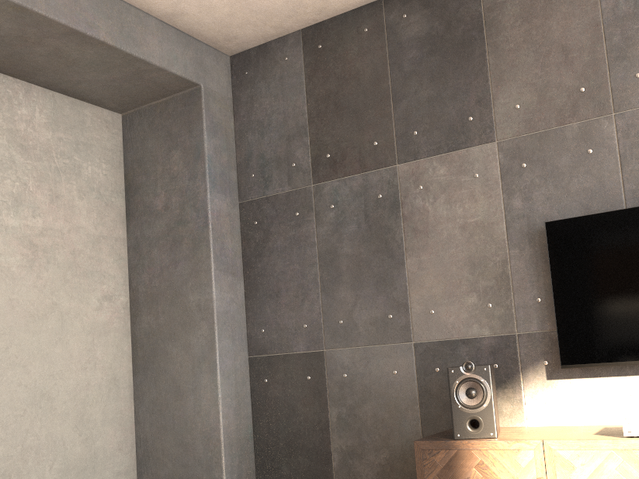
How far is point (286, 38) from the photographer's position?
4.50 m

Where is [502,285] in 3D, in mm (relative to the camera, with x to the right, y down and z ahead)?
(954, 239, 3546)

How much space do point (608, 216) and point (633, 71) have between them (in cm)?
72

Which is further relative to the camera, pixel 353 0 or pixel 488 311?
pixel 353 0

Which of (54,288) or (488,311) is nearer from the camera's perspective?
(488,311)

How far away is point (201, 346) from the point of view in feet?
13.8

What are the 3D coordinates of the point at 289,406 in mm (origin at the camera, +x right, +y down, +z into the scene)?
(-182, 1028, 4172)

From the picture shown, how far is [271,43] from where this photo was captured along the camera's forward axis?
4565 millimetres

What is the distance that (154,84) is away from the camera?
4387 mm

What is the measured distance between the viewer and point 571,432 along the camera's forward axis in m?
3.01

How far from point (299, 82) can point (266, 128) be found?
360 mm

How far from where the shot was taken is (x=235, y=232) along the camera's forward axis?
4490 millimetres

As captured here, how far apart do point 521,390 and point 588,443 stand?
0.69 metres

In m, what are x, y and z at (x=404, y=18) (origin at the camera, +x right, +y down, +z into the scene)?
(0.49, -1.27, 4.05)

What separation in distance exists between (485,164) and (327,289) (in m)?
1.18

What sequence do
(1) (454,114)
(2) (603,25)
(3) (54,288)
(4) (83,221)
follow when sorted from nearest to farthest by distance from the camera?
(2) (603,25) < (1) (454,114) < (3) (54,288) < (4) (83,221)

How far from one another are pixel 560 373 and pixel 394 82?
1.88m

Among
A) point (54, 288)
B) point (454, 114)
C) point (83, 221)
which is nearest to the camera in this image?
point (454, 114)

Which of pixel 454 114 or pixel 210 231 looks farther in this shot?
pixel 210 231

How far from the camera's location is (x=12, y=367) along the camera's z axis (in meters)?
3.81

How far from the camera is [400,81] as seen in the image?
4.02 meters

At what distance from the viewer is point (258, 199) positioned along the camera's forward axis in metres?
4.48

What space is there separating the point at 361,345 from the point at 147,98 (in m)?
2.16
